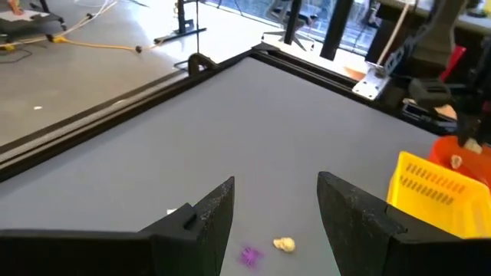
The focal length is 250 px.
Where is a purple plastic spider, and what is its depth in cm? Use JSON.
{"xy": [251, 255], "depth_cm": 28.2}
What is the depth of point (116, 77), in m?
2.116
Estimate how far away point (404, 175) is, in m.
0.378
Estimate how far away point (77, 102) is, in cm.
181.9
